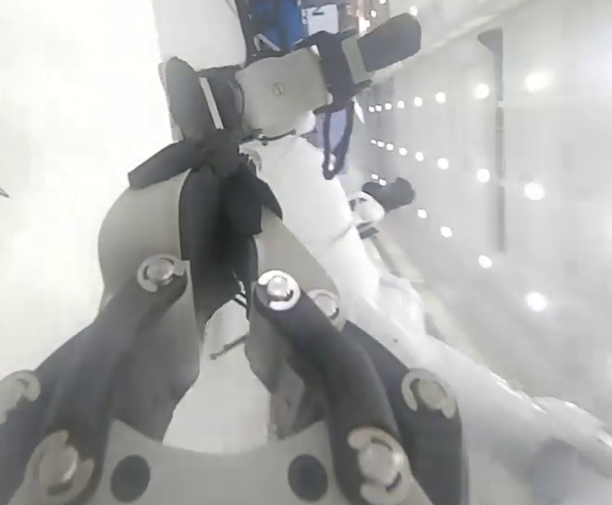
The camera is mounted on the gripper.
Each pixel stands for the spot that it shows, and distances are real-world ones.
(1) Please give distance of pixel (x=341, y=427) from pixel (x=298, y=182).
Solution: 30.7 cm
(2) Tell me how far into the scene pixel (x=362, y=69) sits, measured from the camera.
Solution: 24.3 cm
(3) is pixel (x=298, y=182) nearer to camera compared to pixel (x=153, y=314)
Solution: Nope
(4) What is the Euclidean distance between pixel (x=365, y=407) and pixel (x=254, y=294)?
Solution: 3.1 cm
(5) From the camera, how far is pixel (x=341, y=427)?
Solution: 7.3 cm
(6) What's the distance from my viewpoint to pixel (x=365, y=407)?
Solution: 7.6 cm
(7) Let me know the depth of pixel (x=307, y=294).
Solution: 9.5 cm
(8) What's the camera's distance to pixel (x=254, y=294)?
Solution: 9.3 cm
